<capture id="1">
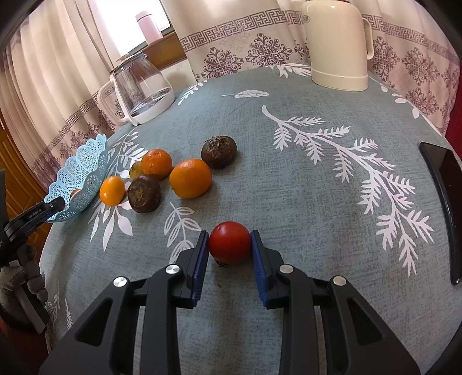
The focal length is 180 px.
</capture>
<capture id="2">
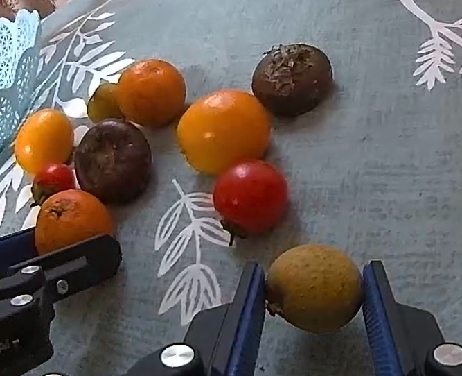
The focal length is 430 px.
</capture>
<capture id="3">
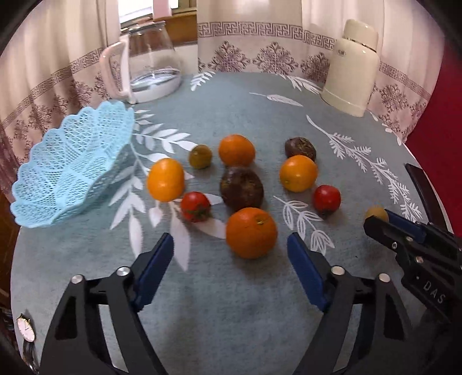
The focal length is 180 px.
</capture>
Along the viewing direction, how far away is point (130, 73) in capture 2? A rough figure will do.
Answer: around 23 cm
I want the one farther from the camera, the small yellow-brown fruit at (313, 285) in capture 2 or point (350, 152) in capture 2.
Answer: point (350, 152) in capture 2
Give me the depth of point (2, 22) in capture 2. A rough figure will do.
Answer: around 37 cm
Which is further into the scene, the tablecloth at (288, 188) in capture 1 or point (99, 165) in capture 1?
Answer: point (99, 165) in capture 1
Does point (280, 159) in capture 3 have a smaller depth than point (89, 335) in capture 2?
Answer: no
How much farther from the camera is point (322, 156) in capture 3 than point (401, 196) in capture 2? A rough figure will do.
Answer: 6 cm
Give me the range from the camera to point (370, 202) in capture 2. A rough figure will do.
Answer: around 16 cm
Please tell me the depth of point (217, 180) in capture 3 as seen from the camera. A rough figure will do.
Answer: around 19 cm
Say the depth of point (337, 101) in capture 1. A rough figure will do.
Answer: around 21 cm
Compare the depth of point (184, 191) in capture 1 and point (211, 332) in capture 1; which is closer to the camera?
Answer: point (211, 332) in capture 1
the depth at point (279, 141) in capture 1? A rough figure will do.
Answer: around 19 cm
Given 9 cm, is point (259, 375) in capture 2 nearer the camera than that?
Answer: no
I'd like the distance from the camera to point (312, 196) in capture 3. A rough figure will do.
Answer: around 18 cm
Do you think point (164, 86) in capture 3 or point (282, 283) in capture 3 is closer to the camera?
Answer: point (282, 283) in capture 3
